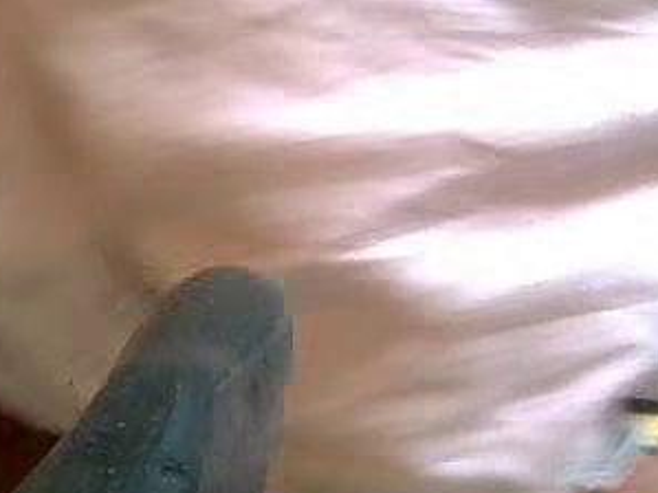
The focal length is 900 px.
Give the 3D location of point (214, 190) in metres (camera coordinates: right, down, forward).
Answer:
(-0.024, -0.012, 0.193)

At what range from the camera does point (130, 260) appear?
0.665 feet

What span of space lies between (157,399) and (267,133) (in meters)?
0.13

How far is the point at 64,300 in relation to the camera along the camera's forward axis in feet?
0.74

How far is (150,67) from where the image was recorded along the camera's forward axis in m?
0.19

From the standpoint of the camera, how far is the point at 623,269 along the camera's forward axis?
206 mm

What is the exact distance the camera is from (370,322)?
0.20 m

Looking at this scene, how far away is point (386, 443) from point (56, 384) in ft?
0.35

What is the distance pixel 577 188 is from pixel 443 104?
3.7 cm

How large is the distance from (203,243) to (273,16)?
0.165 ft

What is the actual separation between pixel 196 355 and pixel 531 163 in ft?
0.44

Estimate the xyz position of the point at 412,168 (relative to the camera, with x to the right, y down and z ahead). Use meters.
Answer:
(0.018, -0.017, 0.193)

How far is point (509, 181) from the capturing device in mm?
197

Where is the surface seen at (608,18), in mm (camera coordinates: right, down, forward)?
(63, -51, 196)

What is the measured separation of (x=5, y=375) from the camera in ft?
0.87

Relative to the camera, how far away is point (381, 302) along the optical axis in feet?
0.64

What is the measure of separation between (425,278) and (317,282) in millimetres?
24

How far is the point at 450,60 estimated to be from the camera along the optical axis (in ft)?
0.63
